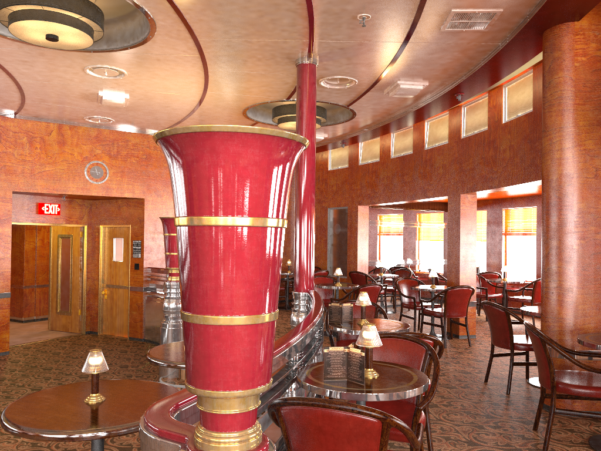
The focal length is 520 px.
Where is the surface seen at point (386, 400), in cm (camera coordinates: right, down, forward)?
(37, 72, 224)

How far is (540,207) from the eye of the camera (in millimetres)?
9587

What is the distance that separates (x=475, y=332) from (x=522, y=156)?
8.96 feet

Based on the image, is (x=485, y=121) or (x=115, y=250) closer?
(x=485, y=121)

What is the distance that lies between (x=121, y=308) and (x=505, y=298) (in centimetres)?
677

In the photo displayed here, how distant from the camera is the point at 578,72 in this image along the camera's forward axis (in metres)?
4.17

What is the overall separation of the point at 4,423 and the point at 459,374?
14.2 feet

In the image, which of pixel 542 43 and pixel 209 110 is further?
pixel 209 110

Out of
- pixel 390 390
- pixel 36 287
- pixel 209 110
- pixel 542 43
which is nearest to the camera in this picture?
pixel 390 390

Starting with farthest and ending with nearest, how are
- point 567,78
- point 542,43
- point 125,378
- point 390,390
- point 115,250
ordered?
point 115,250
point 125,378
point 542,43
point 567,78
point 390,390

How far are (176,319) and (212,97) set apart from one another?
286 cm

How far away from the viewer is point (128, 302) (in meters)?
9.07

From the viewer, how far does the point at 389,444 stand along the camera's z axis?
3.52m

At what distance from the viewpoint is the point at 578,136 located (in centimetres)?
416

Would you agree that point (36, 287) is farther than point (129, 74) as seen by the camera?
Yes

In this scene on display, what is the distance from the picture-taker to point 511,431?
3796 mm

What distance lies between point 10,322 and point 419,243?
870 centimetres

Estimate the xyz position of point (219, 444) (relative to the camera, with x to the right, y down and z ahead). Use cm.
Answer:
(-19, 50, 123)

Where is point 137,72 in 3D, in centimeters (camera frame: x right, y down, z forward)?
(-181, -178, 577)

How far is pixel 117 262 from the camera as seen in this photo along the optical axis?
936 centimetres

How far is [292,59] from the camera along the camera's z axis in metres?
5.29

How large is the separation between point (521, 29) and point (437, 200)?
22.7 ft

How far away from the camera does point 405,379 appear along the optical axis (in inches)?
97.6
